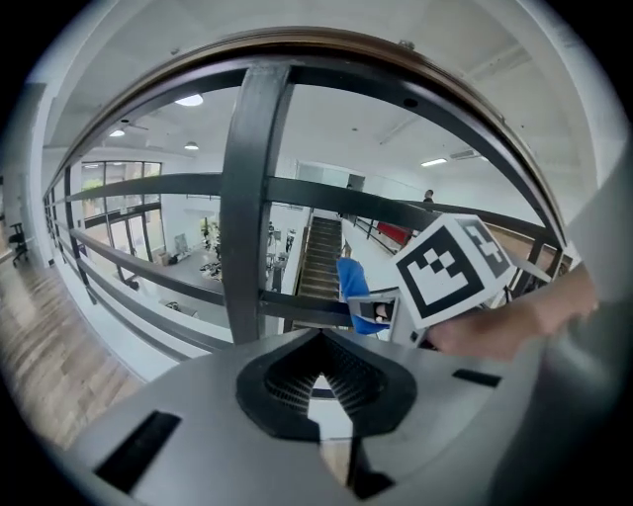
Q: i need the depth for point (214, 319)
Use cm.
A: It's 358.3 centimetres away.
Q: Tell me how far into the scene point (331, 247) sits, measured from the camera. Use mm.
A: It's roughly 5303 millimetres from the lens.
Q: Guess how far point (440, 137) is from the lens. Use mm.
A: 2973 millimetres or so.
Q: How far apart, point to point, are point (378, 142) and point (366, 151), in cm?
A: Just about 63.3 centimetres.
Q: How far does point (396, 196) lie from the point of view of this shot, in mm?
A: Around 5716 millimetres.
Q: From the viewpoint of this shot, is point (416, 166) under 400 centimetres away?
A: Nope
